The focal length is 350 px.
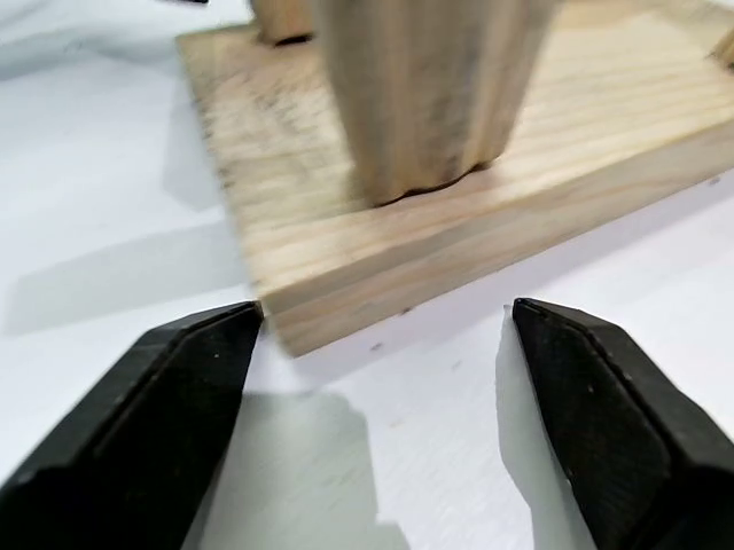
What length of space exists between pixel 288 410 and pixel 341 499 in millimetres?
26

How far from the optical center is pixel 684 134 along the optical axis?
0.11 m

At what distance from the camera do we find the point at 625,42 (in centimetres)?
14.7

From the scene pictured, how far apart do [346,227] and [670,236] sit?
0.403 ft

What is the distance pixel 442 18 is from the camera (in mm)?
59

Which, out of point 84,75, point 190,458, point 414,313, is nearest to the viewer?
point 190,458

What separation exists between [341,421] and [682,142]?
0.14 metres

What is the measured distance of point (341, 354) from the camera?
0.10 meters

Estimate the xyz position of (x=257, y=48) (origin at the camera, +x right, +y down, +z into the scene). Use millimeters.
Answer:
(-50, -99, 142)

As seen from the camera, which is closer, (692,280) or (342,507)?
(342,507)

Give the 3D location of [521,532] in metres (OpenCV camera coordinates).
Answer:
(0.031, 0.053, 0.077)

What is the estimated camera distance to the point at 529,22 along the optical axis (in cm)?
6.6

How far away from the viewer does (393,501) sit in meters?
0.08

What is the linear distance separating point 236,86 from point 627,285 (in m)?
0.15

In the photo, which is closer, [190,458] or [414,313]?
[190,458]

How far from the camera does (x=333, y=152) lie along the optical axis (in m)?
0.10

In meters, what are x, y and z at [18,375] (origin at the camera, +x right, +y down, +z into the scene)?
(-0.102, 0.024, 0.097)

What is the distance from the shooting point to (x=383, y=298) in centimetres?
9.8

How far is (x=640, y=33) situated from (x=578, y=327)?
6.59 inches

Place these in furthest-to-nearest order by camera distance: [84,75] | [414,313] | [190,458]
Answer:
[84,75], [414,313], [190,458]

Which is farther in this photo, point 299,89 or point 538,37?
point 299,89

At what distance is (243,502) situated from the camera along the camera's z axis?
0.08m

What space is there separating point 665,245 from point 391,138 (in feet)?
0.37
